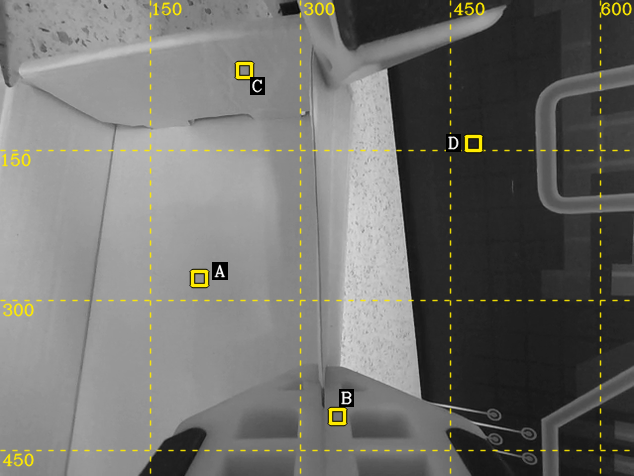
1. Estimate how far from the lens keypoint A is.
Around 143 mm
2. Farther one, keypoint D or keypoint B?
Keypoint D
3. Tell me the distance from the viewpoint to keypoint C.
Around 112 mm
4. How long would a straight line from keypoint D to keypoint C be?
Around 374 mm
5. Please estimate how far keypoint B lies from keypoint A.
Around 91 mm
